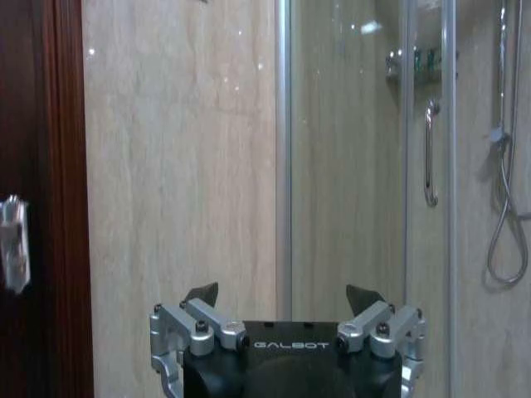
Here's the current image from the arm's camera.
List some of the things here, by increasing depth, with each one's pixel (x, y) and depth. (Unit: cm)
1. glass shower door: [427, 108], 53.2 cm
2. dark wooden door: [46, 331], 53.3 cm
3. glass bathroom shelf: [424, 76], 55.0 cm
4. silver shower hose: [509, 210], 107.5 cm

